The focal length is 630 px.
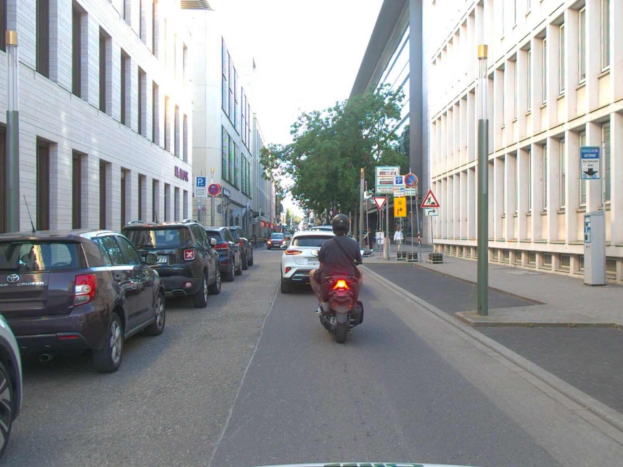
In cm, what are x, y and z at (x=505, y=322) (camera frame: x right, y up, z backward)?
(308, -135, -986)

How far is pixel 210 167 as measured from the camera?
162ft

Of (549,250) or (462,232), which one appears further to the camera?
(462,232)

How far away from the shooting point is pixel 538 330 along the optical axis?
9457 millimetres

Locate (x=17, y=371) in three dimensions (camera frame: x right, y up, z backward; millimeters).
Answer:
(-2031, -907, -4459)

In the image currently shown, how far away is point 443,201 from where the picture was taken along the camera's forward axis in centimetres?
3264

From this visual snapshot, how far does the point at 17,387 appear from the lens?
4.39m

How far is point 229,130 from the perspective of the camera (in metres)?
56.8

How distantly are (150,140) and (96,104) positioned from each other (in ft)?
23.3

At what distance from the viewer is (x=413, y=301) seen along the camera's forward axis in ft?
45.6

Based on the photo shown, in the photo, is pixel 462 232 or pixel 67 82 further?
pixel 462 232

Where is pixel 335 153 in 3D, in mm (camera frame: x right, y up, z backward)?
(1824, 5733, -47424)

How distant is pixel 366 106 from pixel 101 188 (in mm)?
31700

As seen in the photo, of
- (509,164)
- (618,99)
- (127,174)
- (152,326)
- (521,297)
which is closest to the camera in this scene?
(152,326)

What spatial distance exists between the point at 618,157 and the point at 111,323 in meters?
12.4

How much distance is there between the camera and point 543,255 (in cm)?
1964

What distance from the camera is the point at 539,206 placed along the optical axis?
1965cm

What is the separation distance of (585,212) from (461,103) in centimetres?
1322

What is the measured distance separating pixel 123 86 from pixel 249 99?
181 feet

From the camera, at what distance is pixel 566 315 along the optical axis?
33.6 feet

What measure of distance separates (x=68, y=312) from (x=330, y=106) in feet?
149

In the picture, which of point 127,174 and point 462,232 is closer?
point 127,174

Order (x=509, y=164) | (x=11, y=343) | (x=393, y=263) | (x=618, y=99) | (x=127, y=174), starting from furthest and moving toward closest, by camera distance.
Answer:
(x=393, y=263) → (x=127, y=174) → (x=509, y=164) → (x=618, y=99) → (x=11, y=343)
